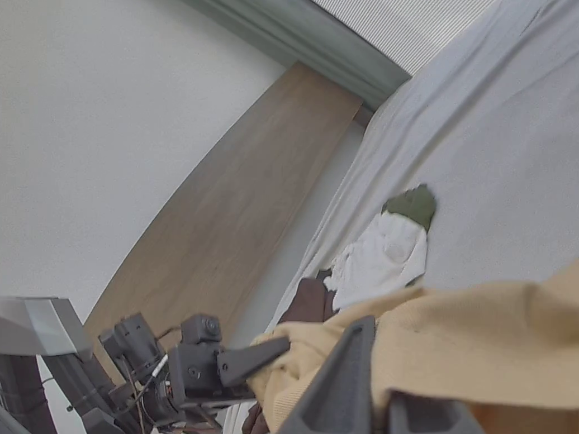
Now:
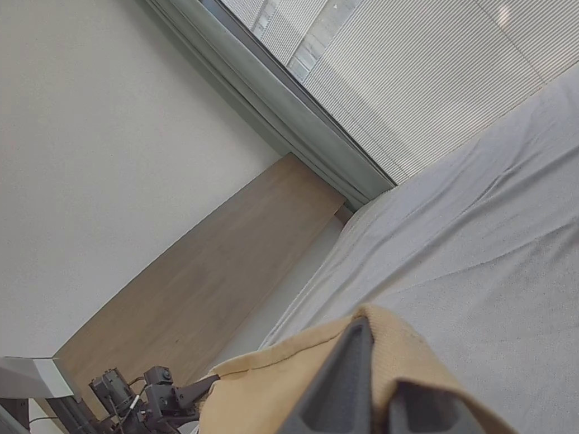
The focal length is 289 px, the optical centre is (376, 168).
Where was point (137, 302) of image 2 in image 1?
[167, 236]
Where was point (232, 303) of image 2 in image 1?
[266, 217]
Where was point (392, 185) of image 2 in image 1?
[410, 75]
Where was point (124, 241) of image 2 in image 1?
[141, 178]
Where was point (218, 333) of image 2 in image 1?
[258, 251]
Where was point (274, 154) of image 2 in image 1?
[280, 67]
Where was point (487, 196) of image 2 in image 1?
[532, 27]
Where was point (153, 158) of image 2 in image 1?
[155, 92]
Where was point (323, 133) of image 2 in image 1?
[330, 31]
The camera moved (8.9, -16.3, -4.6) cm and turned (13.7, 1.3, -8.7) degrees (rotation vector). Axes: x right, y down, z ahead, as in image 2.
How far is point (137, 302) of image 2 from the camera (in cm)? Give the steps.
Match in image 1: (167, 236)
Lens distortion: too large to triangulate
Depth ≈ 74.2 cm
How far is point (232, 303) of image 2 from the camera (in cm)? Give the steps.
Match in image 1: (266, 217)
Lens distortion: too large to triangulate
Depth ≈ 93.5 cm
